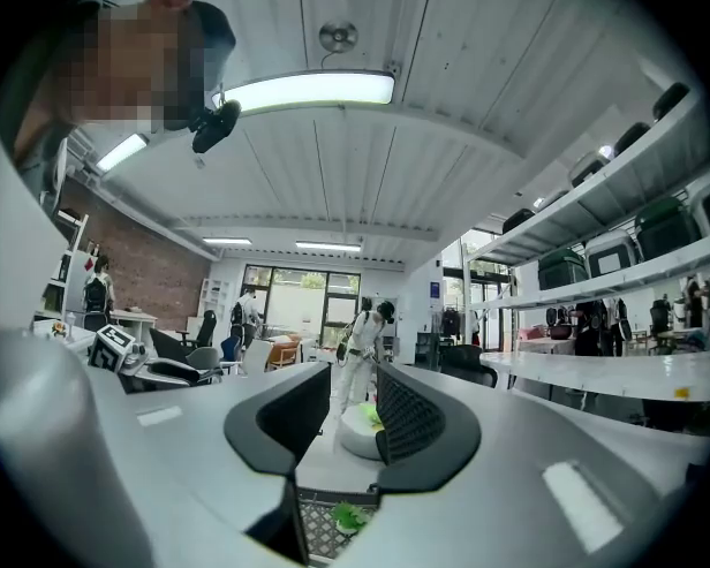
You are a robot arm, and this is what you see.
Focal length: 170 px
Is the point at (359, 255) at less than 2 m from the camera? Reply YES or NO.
NO.
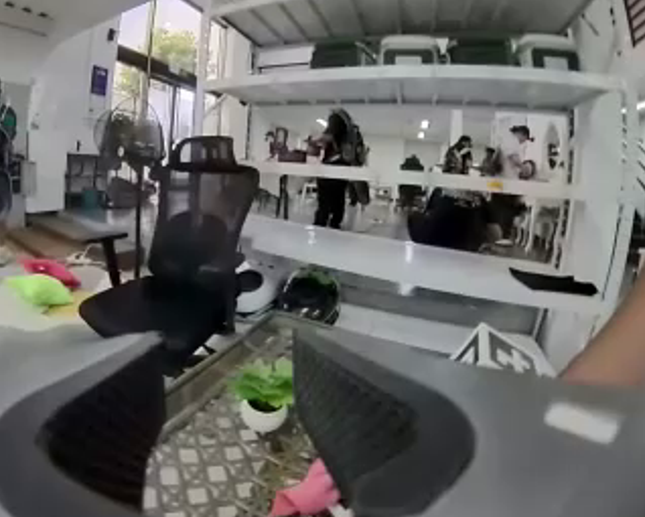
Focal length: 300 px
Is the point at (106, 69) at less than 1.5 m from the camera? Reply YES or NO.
NO.
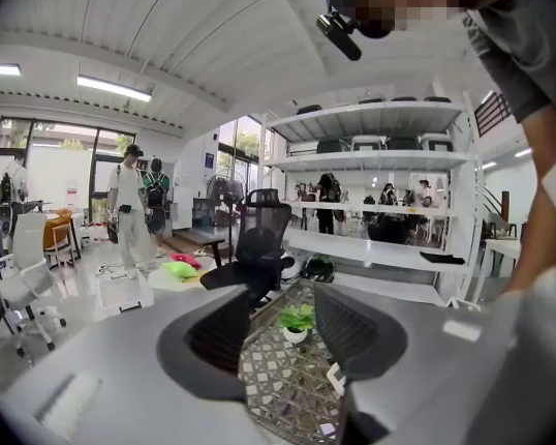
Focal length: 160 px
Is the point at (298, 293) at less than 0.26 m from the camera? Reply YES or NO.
NO.
